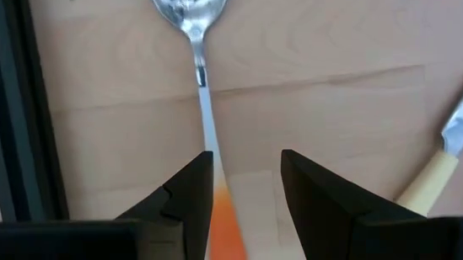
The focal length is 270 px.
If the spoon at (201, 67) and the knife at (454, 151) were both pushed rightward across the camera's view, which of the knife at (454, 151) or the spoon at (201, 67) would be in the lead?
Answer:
the knife
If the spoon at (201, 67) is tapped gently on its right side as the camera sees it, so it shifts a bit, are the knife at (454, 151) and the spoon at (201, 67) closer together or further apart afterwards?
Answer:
further apart
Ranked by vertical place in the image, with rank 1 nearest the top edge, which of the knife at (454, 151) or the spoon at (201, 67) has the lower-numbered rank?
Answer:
the spoon
